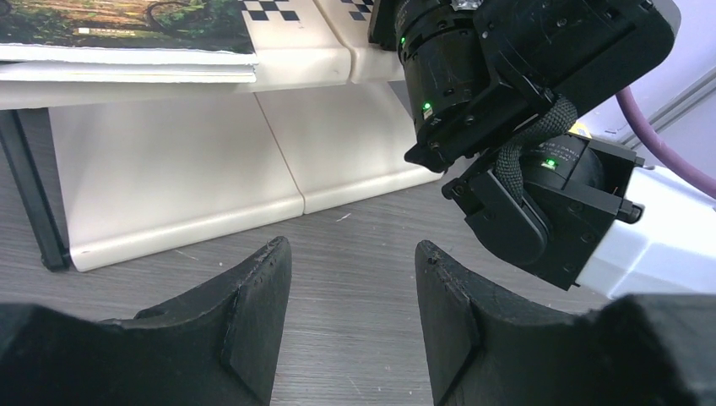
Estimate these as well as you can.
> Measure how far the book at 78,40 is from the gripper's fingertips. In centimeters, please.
roughly 16.2 cm
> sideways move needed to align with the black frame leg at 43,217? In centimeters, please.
27.1 cm left
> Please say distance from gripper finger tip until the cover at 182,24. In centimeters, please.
roughly 15.9 cm
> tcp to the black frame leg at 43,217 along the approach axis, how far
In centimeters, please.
roughly 11.1 cm
